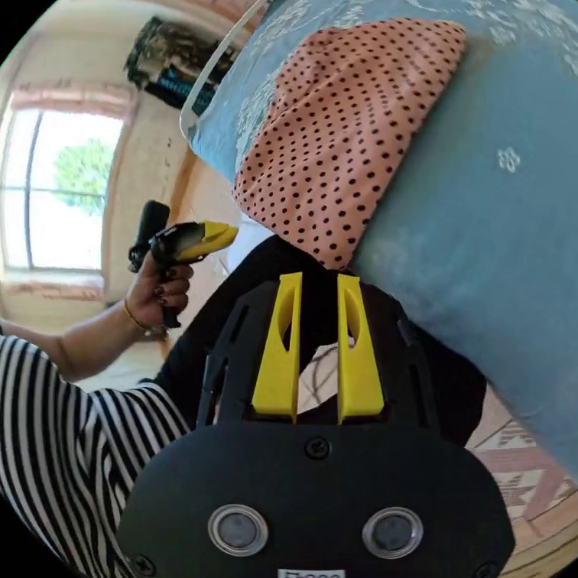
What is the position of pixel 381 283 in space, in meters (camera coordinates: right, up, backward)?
(0.092, 0.006, -0.199)

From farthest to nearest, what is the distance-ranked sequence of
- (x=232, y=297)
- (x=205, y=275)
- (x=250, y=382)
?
(x=205, y=275)
(x=232, y=297)
(x=250, y=382)

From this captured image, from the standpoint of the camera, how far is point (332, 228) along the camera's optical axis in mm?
210

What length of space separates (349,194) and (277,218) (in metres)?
0.101

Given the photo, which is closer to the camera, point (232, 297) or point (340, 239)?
point (340, 239)

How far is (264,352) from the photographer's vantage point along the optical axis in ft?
0.257

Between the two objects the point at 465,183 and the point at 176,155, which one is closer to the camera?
the point at 465,183

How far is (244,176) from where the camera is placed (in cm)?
31.5

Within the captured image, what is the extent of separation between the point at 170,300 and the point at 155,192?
3.299 metres

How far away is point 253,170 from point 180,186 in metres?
3.234

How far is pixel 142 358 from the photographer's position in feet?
10.204

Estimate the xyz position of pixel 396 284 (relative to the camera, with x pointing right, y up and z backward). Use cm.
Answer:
(10.3, 0.5, -18.8)

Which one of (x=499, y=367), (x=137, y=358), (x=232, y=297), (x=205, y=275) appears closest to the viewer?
(x=499, y=367)

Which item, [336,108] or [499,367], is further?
[336,108]

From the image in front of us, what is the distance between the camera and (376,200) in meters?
0.180

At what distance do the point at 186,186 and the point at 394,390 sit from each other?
356.4cm

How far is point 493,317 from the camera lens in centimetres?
12.1

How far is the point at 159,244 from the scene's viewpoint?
0.803 feet

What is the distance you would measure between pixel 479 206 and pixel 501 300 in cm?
8.3

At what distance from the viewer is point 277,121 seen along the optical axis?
26.2 centimetres

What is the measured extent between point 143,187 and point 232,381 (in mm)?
3514

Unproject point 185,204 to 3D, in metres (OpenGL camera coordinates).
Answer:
(-1.514, 1.189, -2.772)

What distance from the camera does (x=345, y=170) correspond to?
19.9cm
